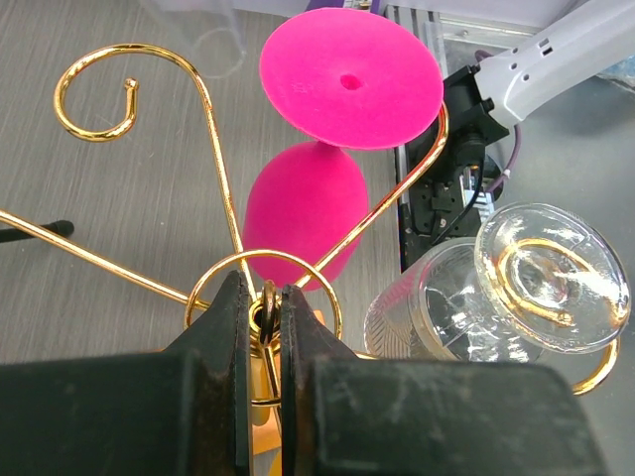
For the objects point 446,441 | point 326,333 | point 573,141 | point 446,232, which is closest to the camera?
point 446,441

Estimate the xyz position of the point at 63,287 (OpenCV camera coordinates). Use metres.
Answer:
(-0.275, 0.053, 0.439)

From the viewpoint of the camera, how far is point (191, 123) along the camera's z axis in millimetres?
554

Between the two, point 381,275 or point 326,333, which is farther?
point 381,275

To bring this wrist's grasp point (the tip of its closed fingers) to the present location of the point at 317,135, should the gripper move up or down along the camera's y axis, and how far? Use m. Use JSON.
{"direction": "up", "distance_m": 0.057}

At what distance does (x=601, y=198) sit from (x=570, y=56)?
0.314m

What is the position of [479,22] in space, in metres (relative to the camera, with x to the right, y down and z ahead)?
(0.268, -0.359, 0.735)

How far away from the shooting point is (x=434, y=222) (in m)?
0.561

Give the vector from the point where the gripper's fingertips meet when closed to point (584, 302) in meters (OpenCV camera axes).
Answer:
(0.108, 0.003, 0.006)

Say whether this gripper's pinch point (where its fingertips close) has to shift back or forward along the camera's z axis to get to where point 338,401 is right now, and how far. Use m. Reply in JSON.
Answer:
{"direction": "back", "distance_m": 0.106}

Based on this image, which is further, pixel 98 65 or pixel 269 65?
pixel 98 65

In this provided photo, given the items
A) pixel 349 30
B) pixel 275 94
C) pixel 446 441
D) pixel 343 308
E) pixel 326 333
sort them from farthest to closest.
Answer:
pixel 343 308, pixel 349 30, pixel 275 94, pixel 326 333, pixel 446 441

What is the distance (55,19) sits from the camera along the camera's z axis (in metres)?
0.573

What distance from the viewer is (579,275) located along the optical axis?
0.514ft

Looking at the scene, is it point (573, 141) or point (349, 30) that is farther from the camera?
point (573, 141)

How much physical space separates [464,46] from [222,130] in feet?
1.423

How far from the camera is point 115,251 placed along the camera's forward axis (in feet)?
1.531

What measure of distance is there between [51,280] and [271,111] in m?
0.348

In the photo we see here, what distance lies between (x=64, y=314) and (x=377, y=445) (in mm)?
483

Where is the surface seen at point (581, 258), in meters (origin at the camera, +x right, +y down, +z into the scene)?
(0.093, 0.007, 0.158)

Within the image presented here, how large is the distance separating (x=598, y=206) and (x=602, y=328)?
22.76 inches

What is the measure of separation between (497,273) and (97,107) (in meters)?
0.547

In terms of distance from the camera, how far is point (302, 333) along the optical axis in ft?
0.309

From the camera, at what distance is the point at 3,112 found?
1.648 feet

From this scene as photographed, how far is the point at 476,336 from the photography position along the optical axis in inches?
6.56

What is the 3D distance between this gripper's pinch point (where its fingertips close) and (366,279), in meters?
0.381

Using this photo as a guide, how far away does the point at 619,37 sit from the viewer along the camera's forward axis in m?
0.390
